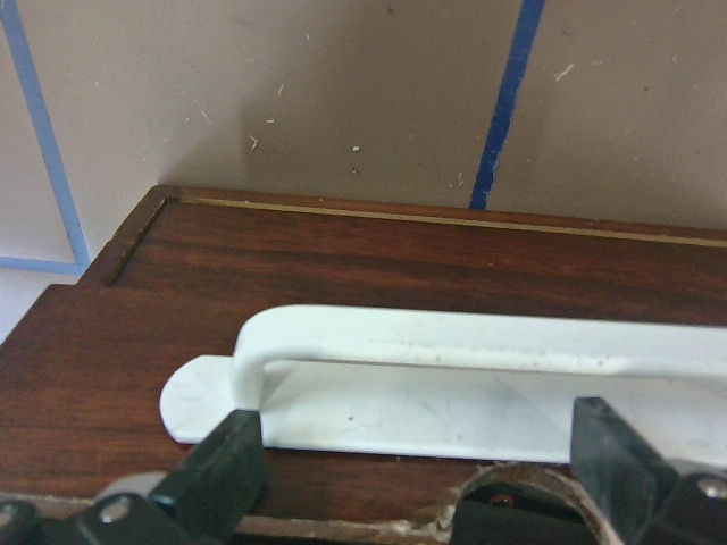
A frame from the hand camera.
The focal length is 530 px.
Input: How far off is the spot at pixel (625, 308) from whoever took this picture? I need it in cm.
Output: 24.6 cm
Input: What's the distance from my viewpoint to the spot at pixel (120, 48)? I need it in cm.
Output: 25.4 cm
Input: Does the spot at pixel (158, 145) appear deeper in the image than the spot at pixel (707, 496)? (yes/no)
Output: Yes
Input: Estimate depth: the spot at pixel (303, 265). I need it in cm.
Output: 25.1 cm
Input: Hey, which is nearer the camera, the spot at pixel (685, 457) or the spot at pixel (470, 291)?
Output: The spot at pixel (685, 457)
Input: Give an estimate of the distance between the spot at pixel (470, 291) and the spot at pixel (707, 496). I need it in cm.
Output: 15.7 cm
